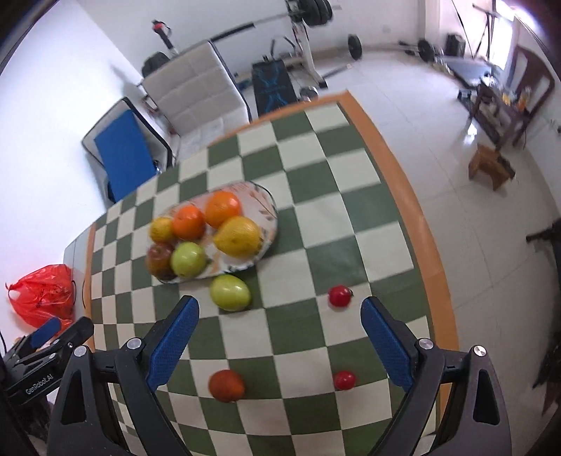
Distance from camera: which is greater, the small red fruit at pixel 340,295 or the surface at 167,103?
Answer: The surface at 167,103
From where this photo was taken, how far away is the surface at 426,260?
Answer: 267mm
Please report the distance between the lens and the green apple at pixel 230,293.
Answer: 288mm
is the red-orange fruit at pixel 226,385 closer than 600mm to the camera
True or false?
Answer: True
